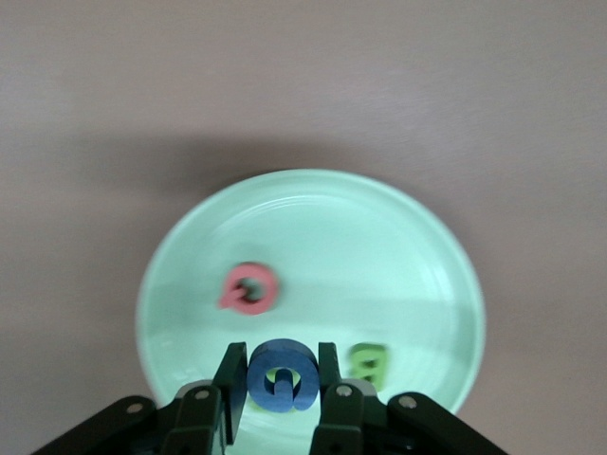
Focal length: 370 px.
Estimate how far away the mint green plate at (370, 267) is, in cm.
20.5
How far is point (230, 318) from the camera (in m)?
0.236
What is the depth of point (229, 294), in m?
0.225
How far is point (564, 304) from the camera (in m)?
0.227
